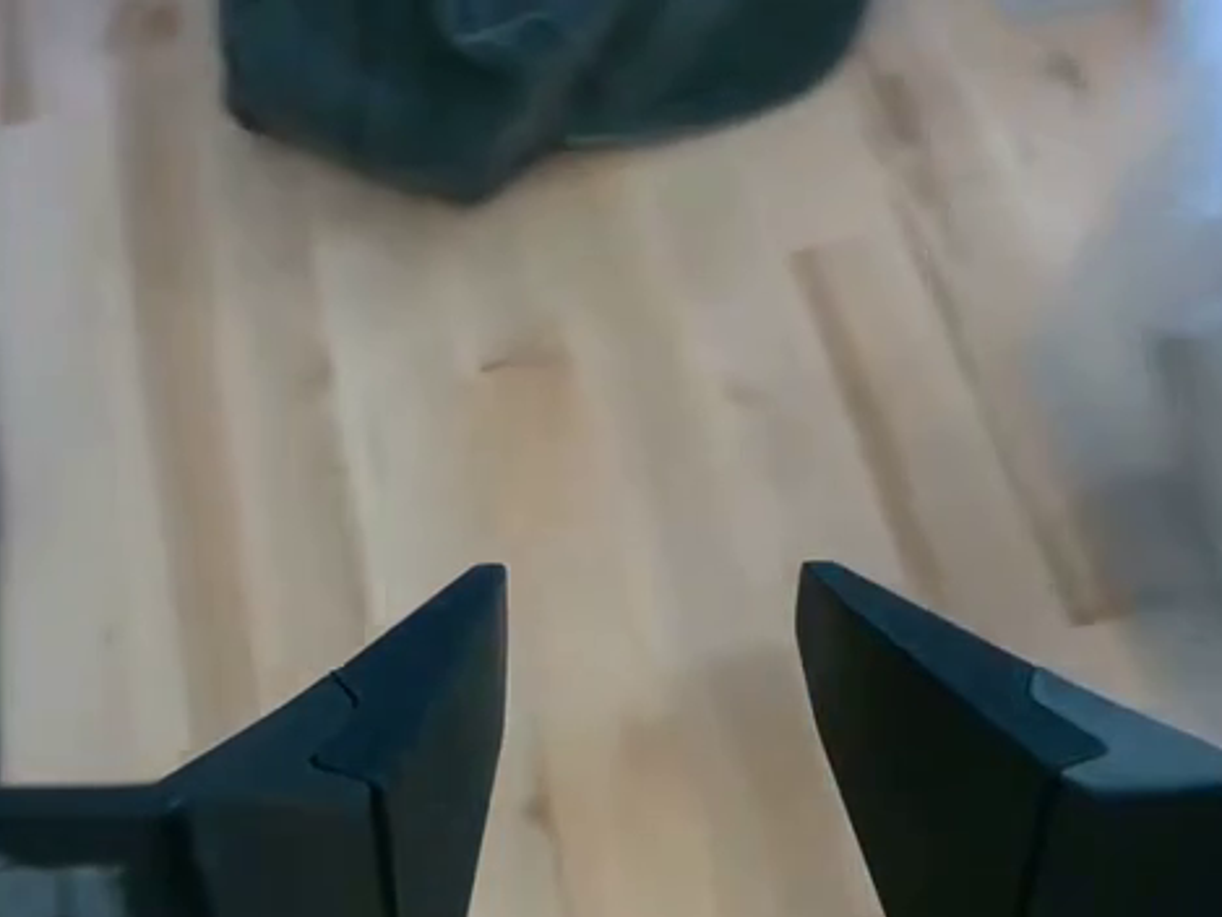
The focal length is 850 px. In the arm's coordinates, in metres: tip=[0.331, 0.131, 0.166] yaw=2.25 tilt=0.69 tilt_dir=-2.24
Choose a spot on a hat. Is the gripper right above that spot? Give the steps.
Hat: pixel (540, 76)
Spot straight below the gripper: (721, 693)
Gap right in the image ≈ -0.053 m
Gap up in the image ≈ 0.210 m
Image right, in the arm's axes = (cos(yaw), sin(yaw)) = (cos(2.25), sin(2.25)) = (-0.628, 0.778)
Image up, in the arm's axes = (-sin(yaw), cos(yaw)) = (-0.778, -0.628)
Move = gap right · image right + gap up · image up = -0.053 · (-0.628, 0.778) + 0.210 · (-0.778, -0.628) = (-0.130, -0.173) m
Target = tip + move = (0.331, 0.131) + (-0.130, -0.173) = (0.201, -0.042) m
Length of the move = √((-0.130)² + (-0.173)²) = 0.216 m
Lined up (within 0.02 m)? 0.216 ≥ 0.02, so no
